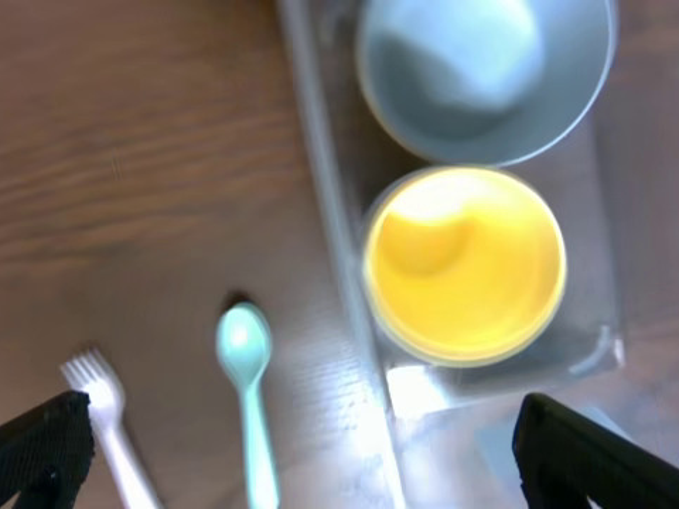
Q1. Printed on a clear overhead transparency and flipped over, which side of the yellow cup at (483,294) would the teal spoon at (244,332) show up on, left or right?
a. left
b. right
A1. b

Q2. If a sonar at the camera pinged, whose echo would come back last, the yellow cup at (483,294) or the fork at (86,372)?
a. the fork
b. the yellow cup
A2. a

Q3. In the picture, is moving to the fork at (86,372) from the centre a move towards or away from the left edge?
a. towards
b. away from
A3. a

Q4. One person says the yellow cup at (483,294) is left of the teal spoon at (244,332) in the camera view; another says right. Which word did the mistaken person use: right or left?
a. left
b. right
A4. a

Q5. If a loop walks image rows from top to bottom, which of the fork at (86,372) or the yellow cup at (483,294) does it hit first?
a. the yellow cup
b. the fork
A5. a

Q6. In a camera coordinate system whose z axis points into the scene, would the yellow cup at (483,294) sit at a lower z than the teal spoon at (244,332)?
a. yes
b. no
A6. a

